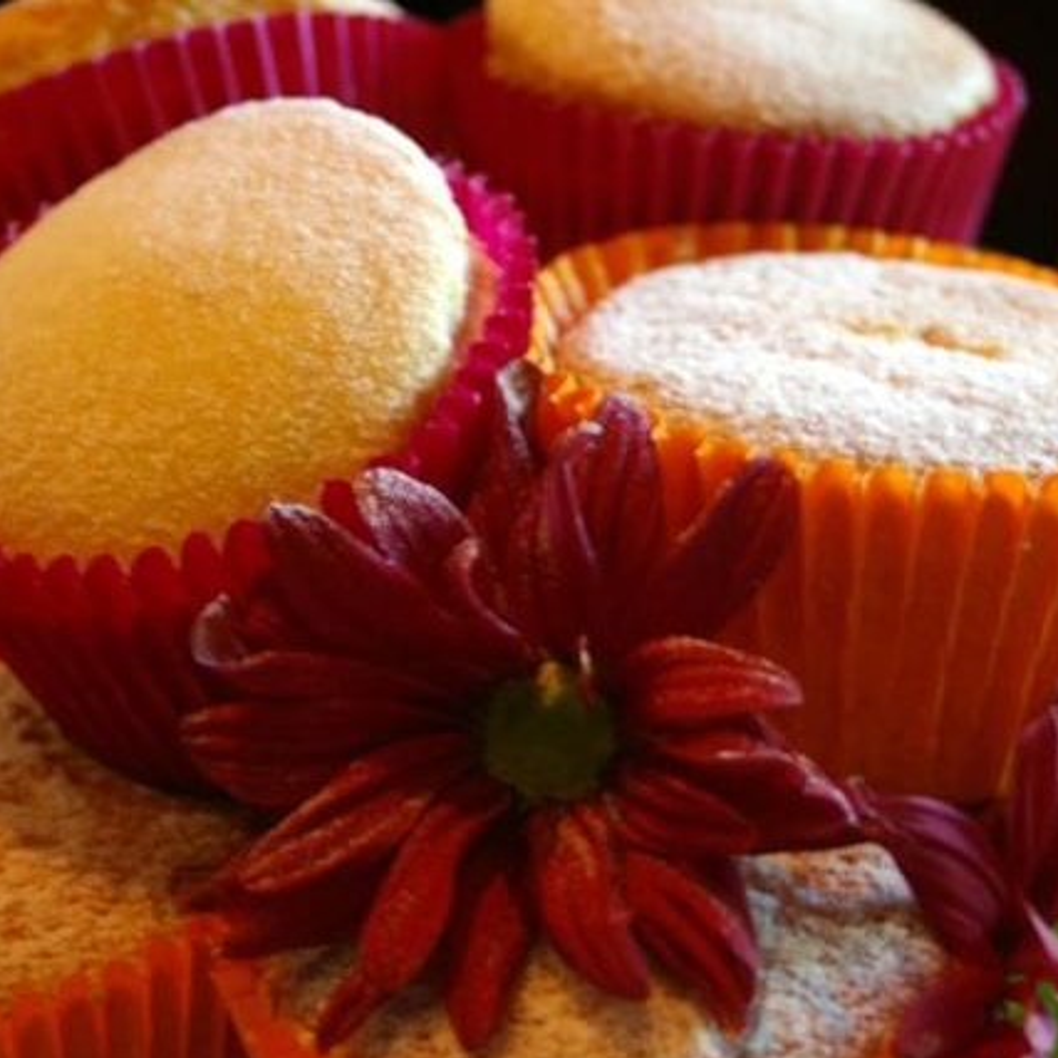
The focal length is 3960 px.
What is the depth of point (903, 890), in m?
0.369
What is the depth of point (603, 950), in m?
0.347
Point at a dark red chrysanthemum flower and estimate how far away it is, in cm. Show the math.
Pixel: (511, 732)
Endpoints: (214, 885), (784, 672)
Span in the image = √((784 − 214)² + (885 − 672)²) = 608 px
Physical span ≈ 5.4 cm
Depth = focal length × physical span ÷ span in the image = 3960 × 5.4 ÷ 608 = 35.2 cm
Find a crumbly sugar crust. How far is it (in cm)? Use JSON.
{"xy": [908, 367], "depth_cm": 39.3}
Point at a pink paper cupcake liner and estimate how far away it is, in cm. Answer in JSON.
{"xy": [157, 590], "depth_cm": 36.9}
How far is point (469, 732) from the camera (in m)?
0.358
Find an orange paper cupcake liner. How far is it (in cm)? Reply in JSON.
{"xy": [927, 546], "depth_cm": 37.8}
